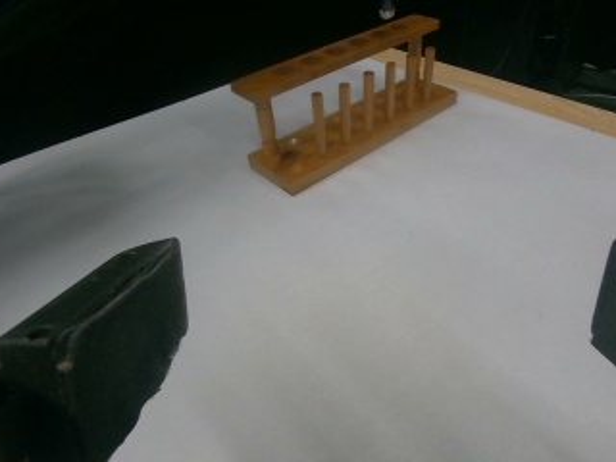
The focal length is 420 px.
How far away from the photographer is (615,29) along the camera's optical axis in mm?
1724

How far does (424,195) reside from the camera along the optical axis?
348 mm

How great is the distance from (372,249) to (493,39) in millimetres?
1443

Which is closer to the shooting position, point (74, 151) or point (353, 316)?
point (353, 316)

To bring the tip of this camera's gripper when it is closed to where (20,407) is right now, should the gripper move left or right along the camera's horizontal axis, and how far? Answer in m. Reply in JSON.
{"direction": "left", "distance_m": 0.058}

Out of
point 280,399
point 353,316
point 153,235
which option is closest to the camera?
point 280,399

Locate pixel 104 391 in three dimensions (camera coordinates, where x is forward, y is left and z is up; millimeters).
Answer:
(65, 30, -24)

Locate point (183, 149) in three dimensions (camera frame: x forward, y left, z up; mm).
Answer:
(444, 127, 84)

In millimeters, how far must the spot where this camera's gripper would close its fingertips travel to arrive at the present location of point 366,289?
172

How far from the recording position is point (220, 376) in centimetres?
24.4

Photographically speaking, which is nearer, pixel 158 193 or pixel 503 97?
pixel 158 193

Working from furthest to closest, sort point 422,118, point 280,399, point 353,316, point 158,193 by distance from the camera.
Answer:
1. point 422,118
2. point 158,193
3. point 353,316
4. point 280,399

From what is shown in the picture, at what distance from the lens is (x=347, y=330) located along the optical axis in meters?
0.257

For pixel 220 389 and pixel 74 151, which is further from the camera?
pixel 74 151

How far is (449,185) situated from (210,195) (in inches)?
8.25

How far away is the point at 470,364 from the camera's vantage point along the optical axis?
230 millimetres

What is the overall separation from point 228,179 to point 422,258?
19.6 centimetres

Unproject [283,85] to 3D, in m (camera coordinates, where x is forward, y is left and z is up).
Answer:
(0.346, 0.019, 0.119)

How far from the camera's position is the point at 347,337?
25.3 cm

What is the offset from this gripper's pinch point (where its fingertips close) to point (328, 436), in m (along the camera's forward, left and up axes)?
(0.100, 0.008, -0.096)

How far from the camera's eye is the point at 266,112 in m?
0.358

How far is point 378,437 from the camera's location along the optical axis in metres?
0.207

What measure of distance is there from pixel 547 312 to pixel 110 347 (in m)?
0.258

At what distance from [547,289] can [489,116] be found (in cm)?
24.3

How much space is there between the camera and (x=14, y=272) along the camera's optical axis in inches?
12.97

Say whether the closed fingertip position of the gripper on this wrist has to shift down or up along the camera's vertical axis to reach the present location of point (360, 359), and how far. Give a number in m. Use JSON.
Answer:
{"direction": "down", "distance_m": 0.066}

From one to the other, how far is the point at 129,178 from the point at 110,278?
368mm
